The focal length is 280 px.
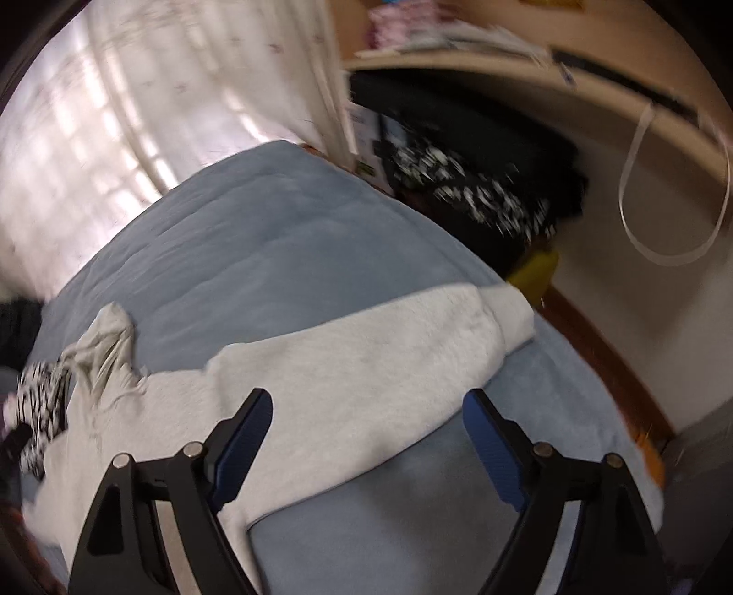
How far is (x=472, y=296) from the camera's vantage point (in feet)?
1.015

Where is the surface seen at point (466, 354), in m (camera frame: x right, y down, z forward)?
(0.106, 0.044, 0.288)

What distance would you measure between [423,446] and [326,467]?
98 mm

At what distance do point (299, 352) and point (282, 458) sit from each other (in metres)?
0.133

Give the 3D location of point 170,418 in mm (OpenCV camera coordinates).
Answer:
(-279, 147, 303)

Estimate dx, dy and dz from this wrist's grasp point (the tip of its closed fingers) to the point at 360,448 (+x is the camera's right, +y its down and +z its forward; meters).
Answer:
(-0.009, 0.096, 0.126)

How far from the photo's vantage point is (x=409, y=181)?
781 mm

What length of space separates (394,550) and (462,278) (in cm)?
34.9

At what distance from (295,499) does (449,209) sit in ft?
2.264

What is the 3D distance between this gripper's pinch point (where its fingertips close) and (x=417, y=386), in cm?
16.8

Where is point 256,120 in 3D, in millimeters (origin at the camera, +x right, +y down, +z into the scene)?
(-479, -830, 915)

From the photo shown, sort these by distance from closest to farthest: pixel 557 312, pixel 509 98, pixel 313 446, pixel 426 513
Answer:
pixel 426 513, pixel 313 446, pixel 509 98, pixel 557 312

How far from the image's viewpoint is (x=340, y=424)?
276 millimetres

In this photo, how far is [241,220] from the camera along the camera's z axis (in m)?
0.571

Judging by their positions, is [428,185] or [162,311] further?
[428,185]

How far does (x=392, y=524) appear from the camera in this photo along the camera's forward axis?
0.207 meters

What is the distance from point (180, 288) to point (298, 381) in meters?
0.363

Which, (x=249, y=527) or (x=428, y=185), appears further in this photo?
(x=428, y=185)

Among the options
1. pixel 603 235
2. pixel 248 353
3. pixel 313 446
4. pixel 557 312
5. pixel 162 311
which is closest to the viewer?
pixel 313 446

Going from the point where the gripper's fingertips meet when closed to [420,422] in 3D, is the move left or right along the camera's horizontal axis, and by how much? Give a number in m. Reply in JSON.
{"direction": "right", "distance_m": 0.050}

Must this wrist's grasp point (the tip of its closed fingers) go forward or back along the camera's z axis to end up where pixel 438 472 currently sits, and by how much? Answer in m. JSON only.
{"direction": "forward", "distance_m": 0.103}

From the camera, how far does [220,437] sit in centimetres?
7.6

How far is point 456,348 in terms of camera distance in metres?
0.297

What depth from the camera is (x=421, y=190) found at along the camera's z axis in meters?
0.734

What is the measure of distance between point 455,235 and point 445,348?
1.611ft

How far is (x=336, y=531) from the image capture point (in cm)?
20.9
